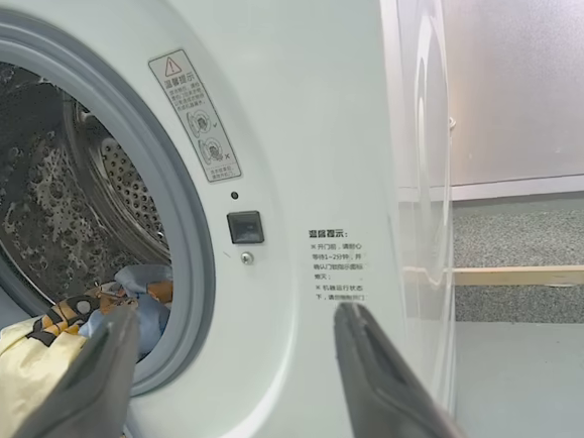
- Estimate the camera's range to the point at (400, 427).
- 7.1 cm.
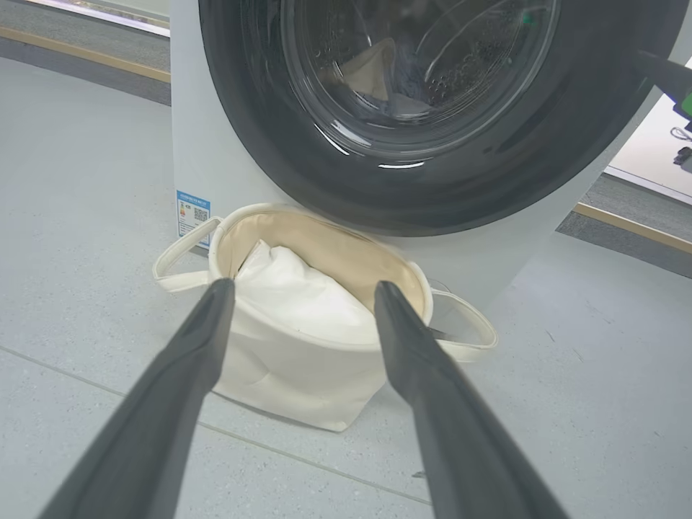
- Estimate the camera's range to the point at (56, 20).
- 119.3 cm.
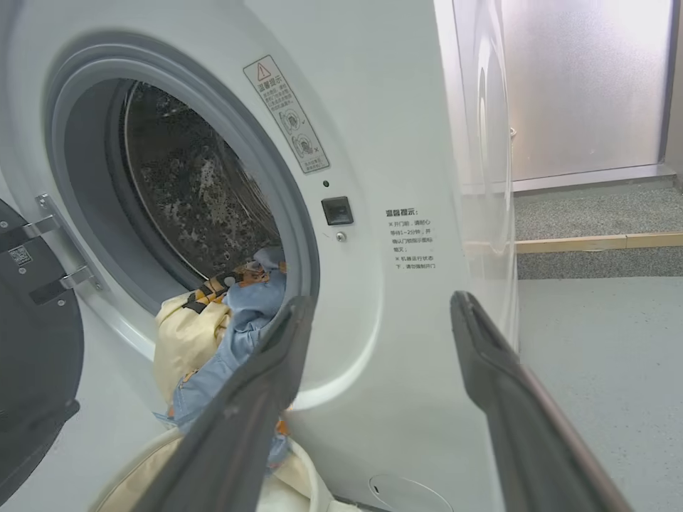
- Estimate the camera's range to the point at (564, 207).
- 94.0 cm.
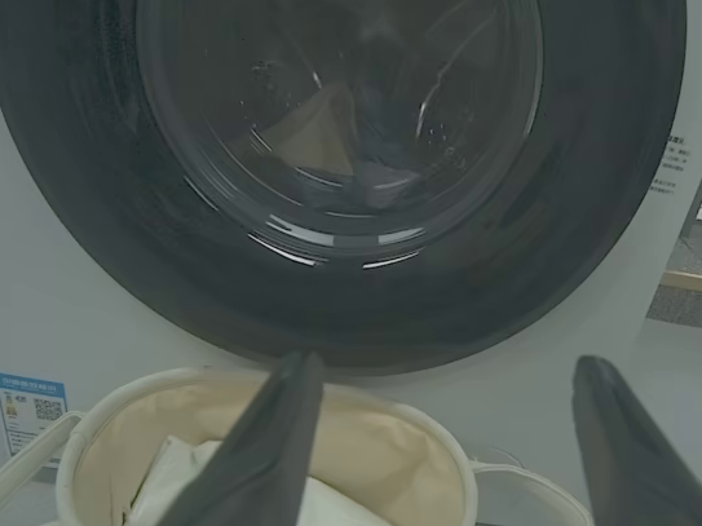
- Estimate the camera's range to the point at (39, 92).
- 48.0 cm.
